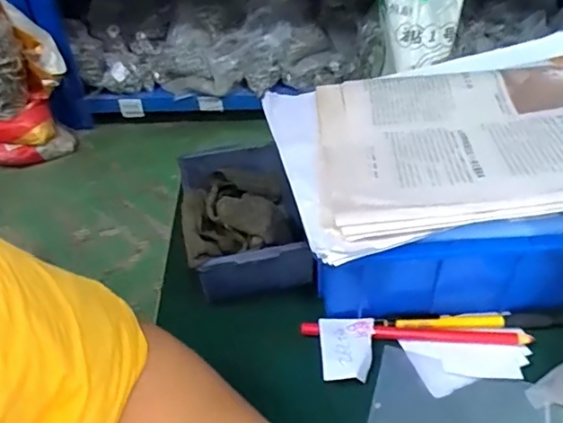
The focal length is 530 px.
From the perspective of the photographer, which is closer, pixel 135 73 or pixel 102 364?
pixel 102 364

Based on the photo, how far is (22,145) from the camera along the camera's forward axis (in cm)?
214.1

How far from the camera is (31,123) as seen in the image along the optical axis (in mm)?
2180

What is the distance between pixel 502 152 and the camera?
14.98 inches

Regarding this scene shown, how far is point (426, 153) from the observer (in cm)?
39.5

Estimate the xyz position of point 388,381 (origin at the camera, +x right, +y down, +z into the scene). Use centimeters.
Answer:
(7.6, 12.0, 36.7)

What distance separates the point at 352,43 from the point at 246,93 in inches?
18.42

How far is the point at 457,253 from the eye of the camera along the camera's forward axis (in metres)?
0.353

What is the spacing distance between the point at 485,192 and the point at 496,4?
180.0 cm

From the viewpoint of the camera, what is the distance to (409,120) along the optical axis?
17.15 inches

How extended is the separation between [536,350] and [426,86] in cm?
23.7

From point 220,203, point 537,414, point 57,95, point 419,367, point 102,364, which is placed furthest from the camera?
point 57,95

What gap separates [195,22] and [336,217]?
210.2 centimetres

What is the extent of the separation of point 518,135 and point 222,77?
6.120 ft

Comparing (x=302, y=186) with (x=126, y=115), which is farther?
(x=126, y=115)

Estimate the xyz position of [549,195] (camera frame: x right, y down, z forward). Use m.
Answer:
(0.170, -0.010, 0.327)

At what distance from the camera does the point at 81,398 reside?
0.735 ft

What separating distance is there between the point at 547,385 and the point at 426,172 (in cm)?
16.8

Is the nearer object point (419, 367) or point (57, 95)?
point (419, 367)

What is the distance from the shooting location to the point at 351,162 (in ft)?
1.309

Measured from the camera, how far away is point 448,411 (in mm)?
349

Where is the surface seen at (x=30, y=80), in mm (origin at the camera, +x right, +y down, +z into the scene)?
(-1044, -546, 2251)

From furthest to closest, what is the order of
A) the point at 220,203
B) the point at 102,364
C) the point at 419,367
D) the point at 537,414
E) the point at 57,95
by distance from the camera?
the point at 57,95 → the point at 220,203 → the point at 419,367 → the point at 537,414 → the point at 102,364
